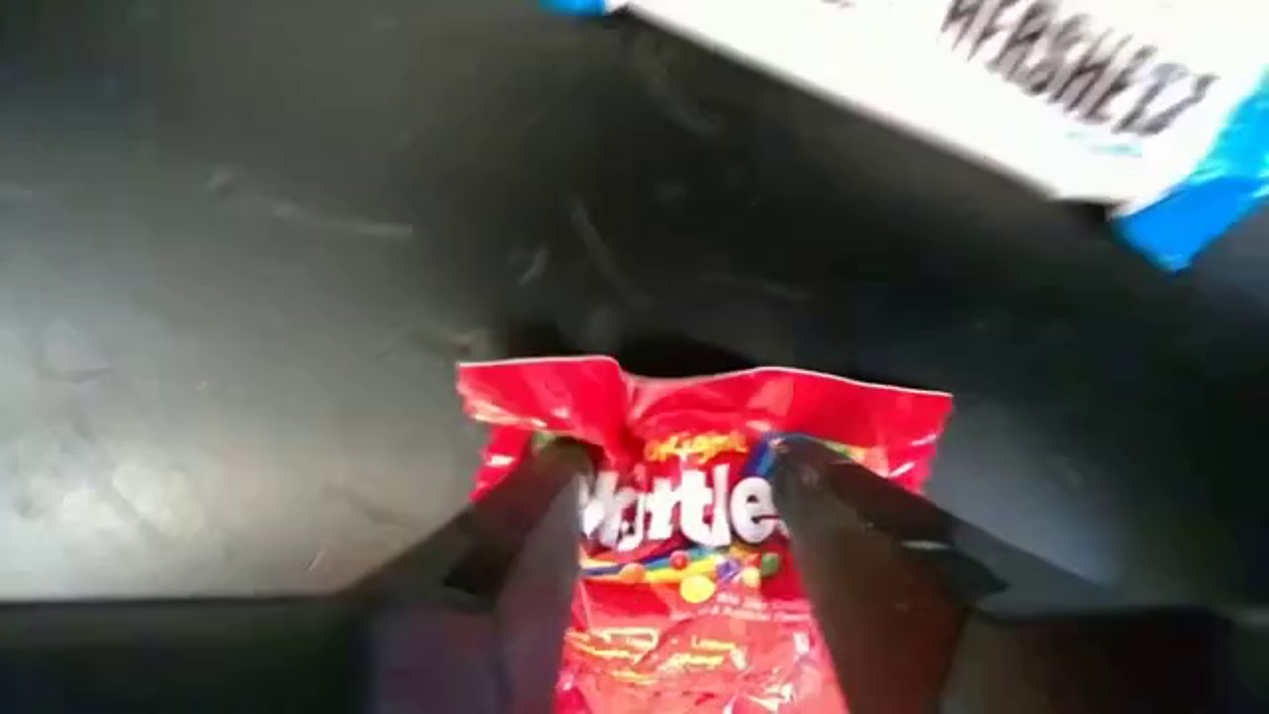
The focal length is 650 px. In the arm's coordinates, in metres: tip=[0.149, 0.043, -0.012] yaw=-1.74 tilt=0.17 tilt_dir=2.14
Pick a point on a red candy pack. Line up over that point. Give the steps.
Red candy pack: at (694, 566)
Where the gripper would land: (694, 463)
Offset right in the picture: about 0.001 m
Offset up in the picture: about -0.009 m
Picture right, in the arm's axes = (cos(yaw), sin(yaw)) = (cos(-1.74), sin(-1.74)) = (-0.168, -0.986)
Picture up, in the arm's axes = (-sin(yaw), cos(yaw)) = (0.986, -0.168)
Move = offset right * picture right + offset up * picture up = 0.001 * (-0.168, -0.986) + (-0.009) * (0.986, -0.168) = (-0.009, 0.001) m
Goal = tip + move = (0.149, 0.043) + (-0.009, 0.001) = (0.140, 0.044) m
Length of the move = sqrt((-0.009)^2 + 0.001^2) = 0.009 m
Lined up to begin with (within 0.02 m)? 0.009 < 0.02, so yes
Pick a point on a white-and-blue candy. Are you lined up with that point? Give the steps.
White-and-blue candy: at (952, 82)
Where the gripper would land: (694, 463)
Offset right in the picture: about 0.026 m
Offset up in the picture: about 0.060 m
Picture right, in the arm's axes = (cos(yaw), sin(yaw)) = (cos(-1.74), sin(-1.74)) = (-0.168, -0.986)
Picture up, in the arm's axes = (-sin(yaw), cos(yaw)) = (0.986, -0.168)
Move = offset right * picture right + offset up * picture up = 0.026 * (-0.168, -0.986) + 0.060 * (0.986, -0.168) = (0.055, -0.036) m
Goal = tip + move = (0.149, 0.043) + (0.055, -0.036) = (0.204, 0.007) m
Length of the move = sqrt(0.055^2 + (-0.036)^2) = 0.066 m
Lined up (within 0.02 m)? 0.066 >= 0.02, so no
